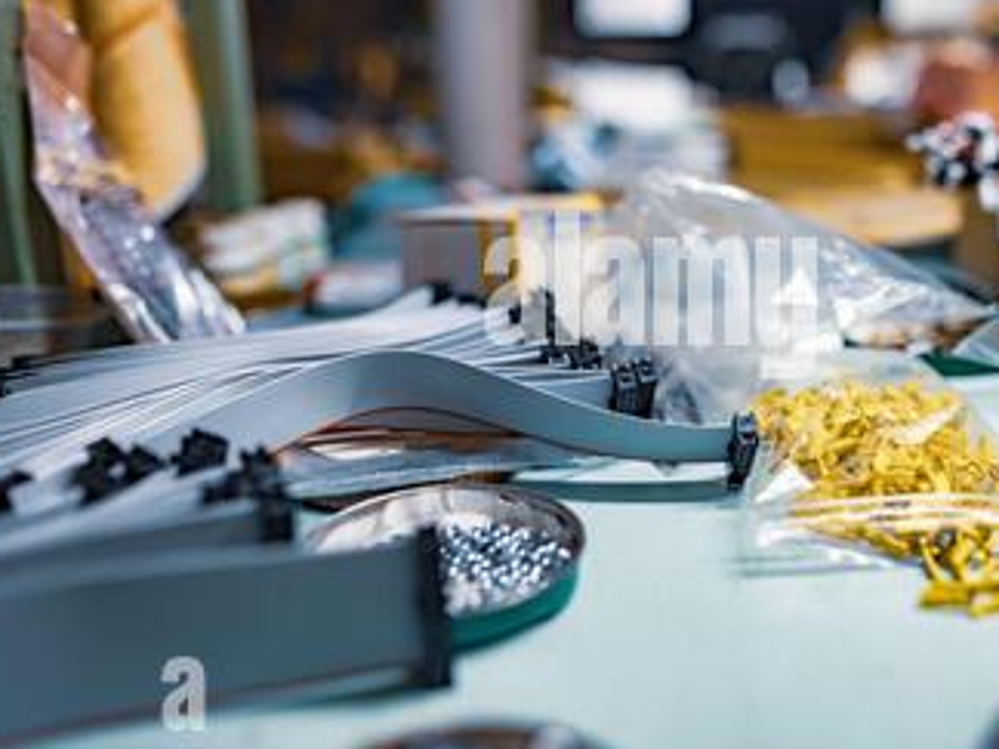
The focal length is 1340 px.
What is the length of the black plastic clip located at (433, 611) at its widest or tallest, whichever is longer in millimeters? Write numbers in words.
Forty-nine millimetres.
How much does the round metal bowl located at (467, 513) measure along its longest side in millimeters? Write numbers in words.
Ninety-three millimetres.
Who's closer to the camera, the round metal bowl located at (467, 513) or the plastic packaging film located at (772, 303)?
The round metal bowl.
